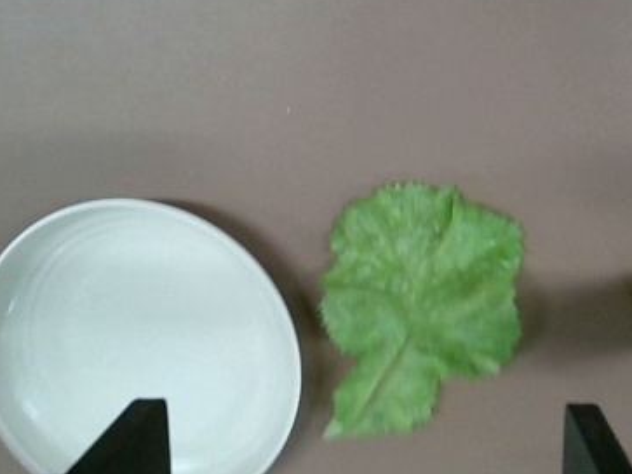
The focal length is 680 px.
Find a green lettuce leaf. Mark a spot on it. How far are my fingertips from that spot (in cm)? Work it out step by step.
Where the fingertips would meet: at (372, 418), depth: about 16.4 cm
Green lettuce leaf: at (418, 302), depth: about 38.5 cm
Forward = object depth - fingertip depth = 38.5 - 16.4 = 22.1 cm
Right of the fingertips: about 1.2 cm
Down from the fingertips: about 1.4 cm
Total distance = sqrt(forward^2 + right^2 + down^2) = sqrt(22.1^2 + 1.2^2 + 1.4^2) = 22.2 cm
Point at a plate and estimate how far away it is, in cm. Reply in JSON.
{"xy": [117, 302], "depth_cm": 41.7}
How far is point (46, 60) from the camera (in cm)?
40.2
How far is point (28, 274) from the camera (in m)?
0.415
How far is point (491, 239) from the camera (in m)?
0.379
